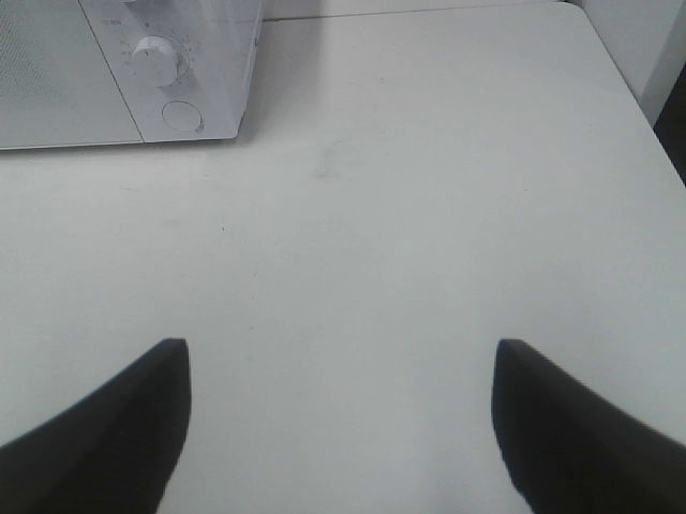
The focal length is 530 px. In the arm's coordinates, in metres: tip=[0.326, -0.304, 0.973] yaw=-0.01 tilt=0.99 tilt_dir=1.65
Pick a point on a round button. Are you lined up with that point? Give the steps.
Round button: pixel (181, 114)
Where the gripper would land if lowered straight down: below the image
Offset right in the image: about -0.171 m
Offset up in the image: about 0.336 m
Image right, in the arm's axes = (cos(yaw), sin(yaw)) = (cos(-0.01), sin(-0.01)) = (1.000, -0.010)
Image up, in the arm's axes = (-sin(yaw), cos(yaw)) = (0.010, 1.000)
Move = offset right * image right + offset up * image up = -0.171 * (1.000, -0.010) + 0.336 * (0.010, 1.000) = (-0.168, 0.338) m
Target = tip + move = (0.326, -0.304) + (-0.168, 0.338) = (0.158, 0.034) m
Length of the move = sqrt((-0.168)^2 + 0.338^2) = 0.377 m
Lined up (within 0.02 m)? 0.377 >= 0.02, so no
